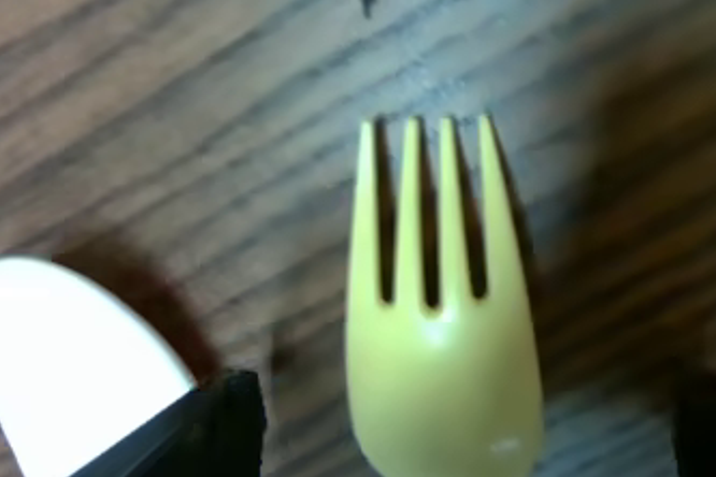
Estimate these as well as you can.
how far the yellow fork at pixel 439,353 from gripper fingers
0.009 metres
